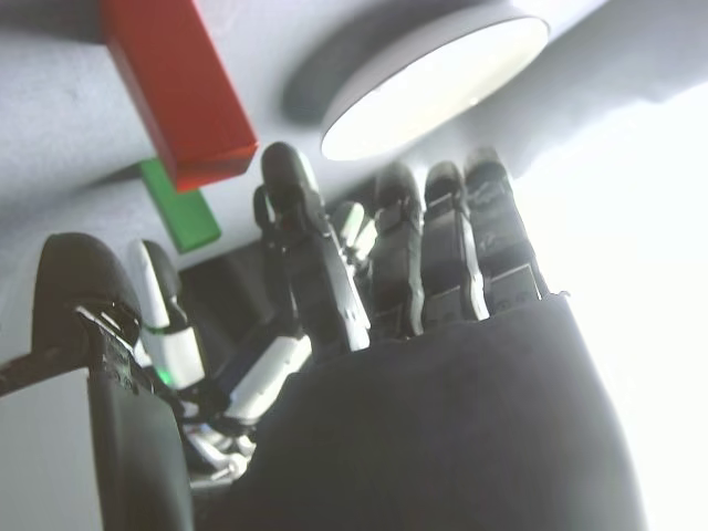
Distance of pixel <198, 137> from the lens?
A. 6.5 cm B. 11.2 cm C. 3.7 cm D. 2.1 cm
B
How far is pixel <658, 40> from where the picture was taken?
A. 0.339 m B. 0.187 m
A
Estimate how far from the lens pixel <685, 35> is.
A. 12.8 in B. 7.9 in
A
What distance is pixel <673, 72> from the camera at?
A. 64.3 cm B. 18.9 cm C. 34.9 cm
C
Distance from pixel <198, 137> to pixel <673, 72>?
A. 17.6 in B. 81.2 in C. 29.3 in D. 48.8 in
A
